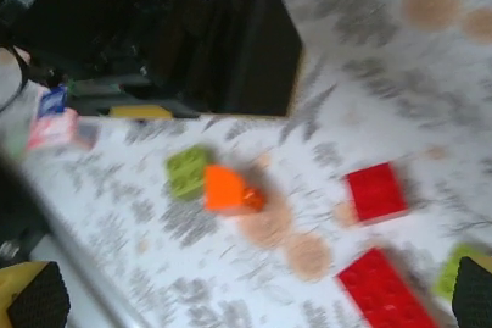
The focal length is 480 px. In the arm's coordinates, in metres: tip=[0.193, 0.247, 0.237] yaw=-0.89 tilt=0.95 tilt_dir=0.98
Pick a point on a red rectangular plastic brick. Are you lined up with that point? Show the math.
Red rectangular plastic brick: at (402, 323)
Spot straight below the gripper: (397, 314)
Gap right in the image ≈ 0.002 m
Gap up in the image ≈ -0.004 m
Image right, in the arm's axes = (cos(yaw), sin(yaw)) = (cos(-0.89), sin(-0.89)) = (0.629, -0.777)
Image up, in the arm's axes = (-sin(yaw), cos(yaw)) = (0.777, 0.629)
Move = gap right × image right + gap up × image up = 0.002 × (0.629, -0.777) + (-0.004) × (0.777, 0.629) = (-0.002, -0.004) m
New position = tip + move = (0.193, 0.247) + (-0.002, -0.004) = (0.191, 0.243) m
Distance to move = √((-0.002)² + (-0.004)²) = 0.004 m
Lined up (within 0.02 m)? 0.004 < 0.02, so yes
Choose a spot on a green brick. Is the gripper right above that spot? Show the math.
Green brick: at (185, 167)
Spot straight below the gripper: (397, 314)
Gap right in the image ≈ -0.139 m
Gap up in the image ≈ 0.103 m
Image right, in the arm's axes = (cos(yaw), sin(yaw)) = (cos(-0.89), sin(-0.89)) = (0.629, -0.777)
Image up, in the arm's axes = (-sin(yaw), cos(yaw)) = (0.777, 0.629)
Move = gap right × image right + gap up × image up = -0.139 × (0.629, -0.777) + 0.103 × (0.777, 0.629) = (-0.007, 0.173) m
New position = tip + move = (0.193, 0.247) + (-0.007, 0.173) = (0.186, 0.420) m
Distance to move = √((-0.007)² + 0.173²) = 0.173 m
Lined up (within 0.02 m)? 0.173 ≥ 0.02, so no
